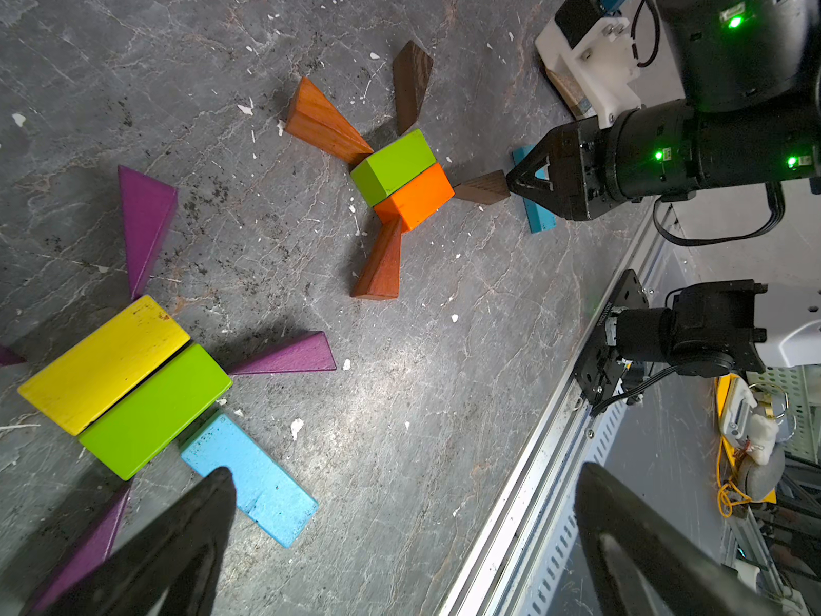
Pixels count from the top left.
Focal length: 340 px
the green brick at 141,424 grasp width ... 3 cm
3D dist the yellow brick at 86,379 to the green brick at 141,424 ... 3 cm
